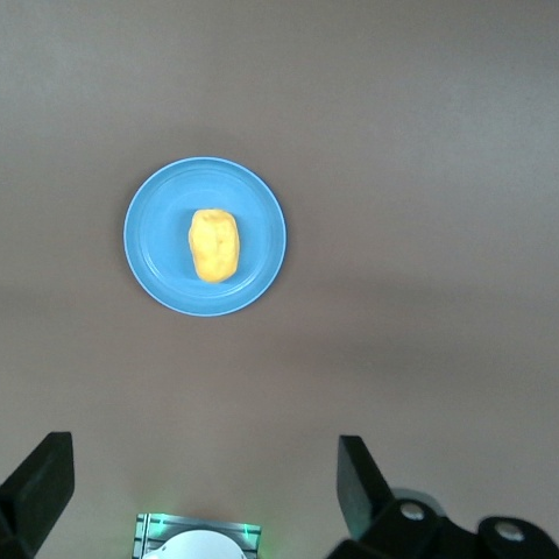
Prompt: Imagine wiping the image blank with a sideways stroke beginning at the right border. Does the plate at 154,234 vanish ahead of the centre point?
[a] yes [b] no
Response: [b] no

Prompt: Suppose the arm on whichever side of the frame is closer handles the plate at 154,234. Is that the right-side arm?
[a] yes [b] no
Response: [b] no

